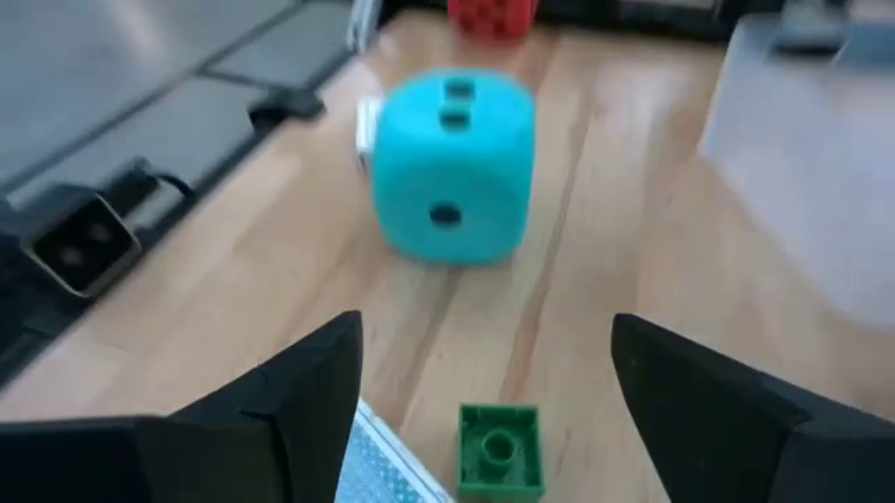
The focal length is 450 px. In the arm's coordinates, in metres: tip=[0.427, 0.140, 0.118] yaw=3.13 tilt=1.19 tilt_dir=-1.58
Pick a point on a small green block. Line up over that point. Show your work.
Small green block: pixel (499, 449)
Spot straight below the gripper: (481, 480)
Offset right in the image ≈ 0.008 m
Offset up in the image ≈ 0.011 m
Image right, in the arm's axes = (cos(yaw), sin(yaw)) = (cos(3.13), sin(3.13)) = (-1.000, 0.012)
Image up, in the arm's axes = (-sin(yaw), cos(yaw)) = (-0.012, -1.000)
Move = offset right · image right + offset up · image up = 0.008 · (-1.000, 0.012) + 0.011 · (-0.012, -1.000) = (-0.008, -0.011) m
Goal = tip + move = (0.427, 0.140) + (-0.008, -0.011) = (0.419, 0.129) m
Length of the move = √((-0.008)² + (-0.011)²) = 0.014 m
Already lined up (within 0.02 m)? 0.014 < 0.02, so yes
